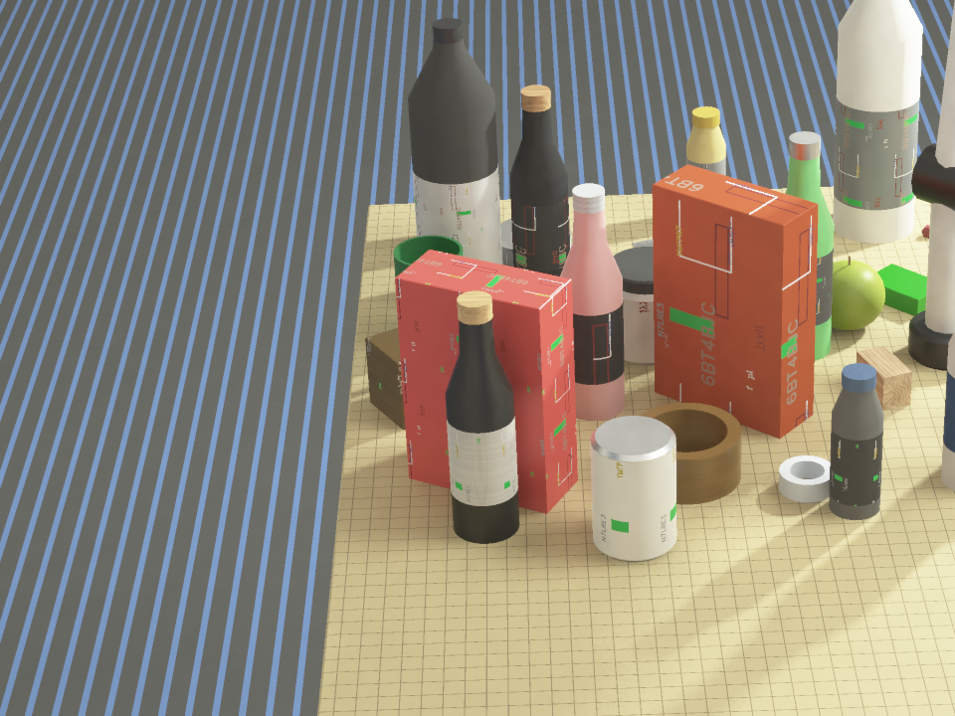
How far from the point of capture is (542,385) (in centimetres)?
213.2

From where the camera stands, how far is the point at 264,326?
4.144m

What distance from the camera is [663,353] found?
7.707ft

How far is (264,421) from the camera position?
12.689 feet

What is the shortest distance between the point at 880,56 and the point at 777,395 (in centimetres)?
45.7

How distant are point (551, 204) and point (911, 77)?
0.409 metres

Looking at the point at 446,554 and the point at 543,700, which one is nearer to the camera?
the point at 543,700

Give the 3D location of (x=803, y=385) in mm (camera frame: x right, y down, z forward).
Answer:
(308, 26, 2295)

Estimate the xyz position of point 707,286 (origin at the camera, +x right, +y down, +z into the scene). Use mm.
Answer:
(216, -67, 2274)

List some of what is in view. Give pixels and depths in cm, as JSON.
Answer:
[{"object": "bottle", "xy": [539, 191], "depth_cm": 248.2}]

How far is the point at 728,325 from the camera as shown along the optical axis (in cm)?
227.6

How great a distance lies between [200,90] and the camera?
16.592ft

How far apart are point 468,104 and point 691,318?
0.323 metres

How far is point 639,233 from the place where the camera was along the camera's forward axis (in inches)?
105.68

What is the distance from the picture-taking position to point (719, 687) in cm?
196.4

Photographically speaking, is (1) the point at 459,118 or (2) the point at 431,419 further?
(1) the point at 459,118

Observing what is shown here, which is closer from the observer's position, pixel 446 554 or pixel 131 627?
pixel 446 554

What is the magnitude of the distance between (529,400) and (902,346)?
18.92 inches
